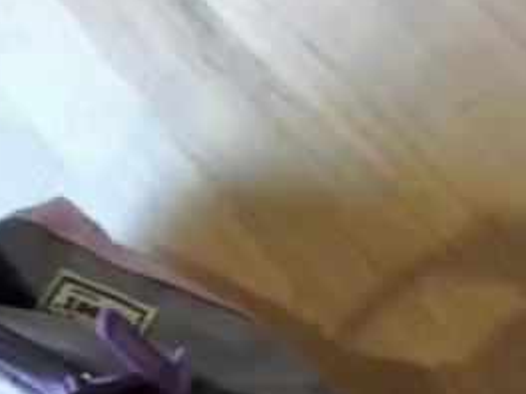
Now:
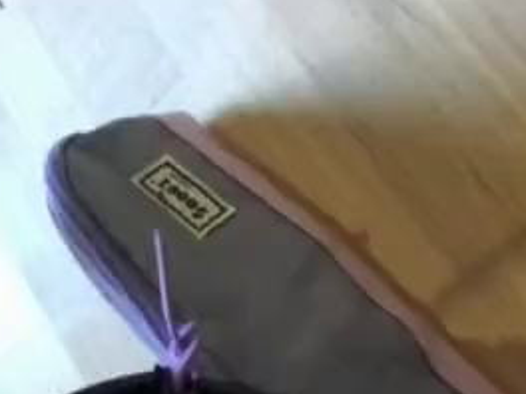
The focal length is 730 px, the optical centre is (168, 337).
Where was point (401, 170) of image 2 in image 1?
[294, 254]
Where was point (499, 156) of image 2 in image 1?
[387, 234]
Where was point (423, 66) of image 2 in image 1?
[304, 151]
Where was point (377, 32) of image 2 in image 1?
[257, 119]
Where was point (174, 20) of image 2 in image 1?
[52, 117]
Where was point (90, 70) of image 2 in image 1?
out of view
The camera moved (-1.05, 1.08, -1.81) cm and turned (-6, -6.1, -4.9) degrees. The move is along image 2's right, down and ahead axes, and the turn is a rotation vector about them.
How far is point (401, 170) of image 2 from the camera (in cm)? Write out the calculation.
Same point in image 1: (294, 254)
Lens distortion: small
Without the rotation = (294, 254) rotated by (6, 6.1, 4.9) degrees = (389, 187)
Parallax in y = 187 - 170 = 17 px
Pixels from centre = 187 - 337 = -150 px
Depth = (focal length · move down - pixels from centre · move ahead) / parallax = (730 · 1.08 - (-150) · (-1.81)) / 17 = (788.4 - 271.5) / 17 = 516.9 / 17 = 30.4 cm
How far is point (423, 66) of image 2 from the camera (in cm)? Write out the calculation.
Same point in image 1: (304, 151)
Lens distortion: small
Without the rotation = (304, 151) rotated by (6, 6.1, 4.9) degrees = (412, 77)
Parallax in x = 412 - 423 = -11 px
Pixels from centre = 412 - 168 = 244 px
Depth = (focal length · move right - pixels from centre · move ahead) / parallax = (730 · (-1.05) - 244 · (-1.81)) / (-11) = (-766.5 - (-441.64)) / (-11) = -324.86 / (-11) = 29.5 cm
